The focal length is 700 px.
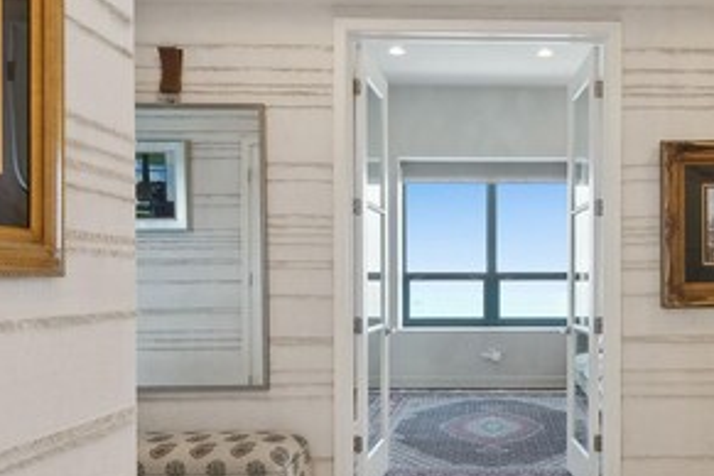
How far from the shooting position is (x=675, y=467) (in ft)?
10.4

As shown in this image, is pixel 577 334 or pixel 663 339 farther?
pixel 577 334

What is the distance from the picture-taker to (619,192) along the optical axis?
3.28 metres

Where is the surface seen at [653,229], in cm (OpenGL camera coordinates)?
(147, 5, -324)

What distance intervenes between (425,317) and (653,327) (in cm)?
384

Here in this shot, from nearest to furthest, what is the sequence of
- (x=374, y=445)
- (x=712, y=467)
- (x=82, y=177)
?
(x=82, y=177) → (x=712, y=467) → (x=374, y=445)

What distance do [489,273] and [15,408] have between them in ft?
19.7

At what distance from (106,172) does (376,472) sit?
2.80 meters

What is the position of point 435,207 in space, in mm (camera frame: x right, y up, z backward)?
(828, 304, -7017)

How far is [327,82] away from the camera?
3547 millimetres

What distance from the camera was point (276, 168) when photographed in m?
3.58

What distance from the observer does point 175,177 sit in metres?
3.66

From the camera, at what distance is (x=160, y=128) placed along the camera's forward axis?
12.1 ft

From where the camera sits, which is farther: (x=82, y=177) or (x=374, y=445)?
(x=374, y=445)

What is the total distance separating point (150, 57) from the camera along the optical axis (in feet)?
12.0

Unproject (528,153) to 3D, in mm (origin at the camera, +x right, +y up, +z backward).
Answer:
(1690, 821, -6627)

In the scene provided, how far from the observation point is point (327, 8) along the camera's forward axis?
140 inches

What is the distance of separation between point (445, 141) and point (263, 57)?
3.40m

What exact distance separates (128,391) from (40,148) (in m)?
0.54

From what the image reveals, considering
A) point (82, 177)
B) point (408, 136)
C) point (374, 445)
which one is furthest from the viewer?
point (408, 136)

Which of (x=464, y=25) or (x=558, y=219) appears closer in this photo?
(x=464, y=25)

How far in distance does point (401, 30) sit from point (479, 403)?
362cm

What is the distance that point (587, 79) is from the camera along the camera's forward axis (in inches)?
143
